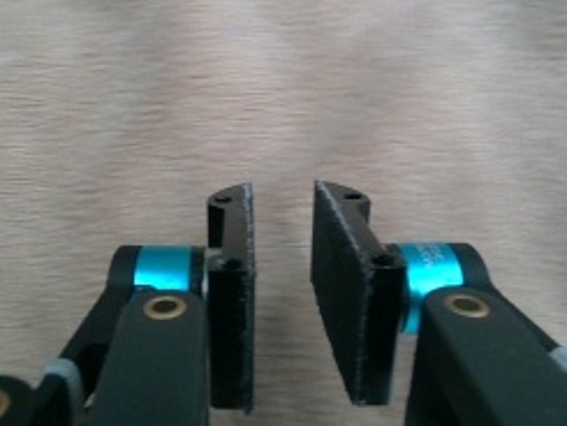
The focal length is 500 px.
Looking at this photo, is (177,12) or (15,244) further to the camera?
(177,12)

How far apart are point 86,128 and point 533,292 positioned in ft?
0.495

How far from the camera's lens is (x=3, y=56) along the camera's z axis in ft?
0.582

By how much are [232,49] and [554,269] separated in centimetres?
12.6

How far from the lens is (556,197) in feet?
0.551

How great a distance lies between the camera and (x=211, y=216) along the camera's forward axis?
0.331 feet

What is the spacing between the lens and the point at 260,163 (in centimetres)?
16.9

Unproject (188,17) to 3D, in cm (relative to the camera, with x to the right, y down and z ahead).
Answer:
(-3.5, -7.1, 17.9)

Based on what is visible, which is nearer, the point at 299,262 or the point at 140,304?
the point at 140,304

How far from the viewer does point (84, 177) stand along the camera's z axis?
161 mm

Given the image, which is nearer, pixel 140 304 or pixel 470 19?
pixel 140 304

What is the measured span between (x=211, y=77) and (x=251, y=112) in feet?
0.061

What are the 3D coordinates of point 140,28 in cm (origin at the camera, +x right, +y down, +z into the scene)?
(-5.3, -6.8, 17.9)

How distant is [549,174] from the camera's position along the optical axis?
0.170m

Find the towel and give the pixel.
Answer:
[343, 59]

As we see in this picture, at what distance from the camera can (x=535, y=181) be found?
17.0 centimetres

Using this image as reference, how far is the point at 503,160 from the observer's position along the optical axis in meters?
0.171
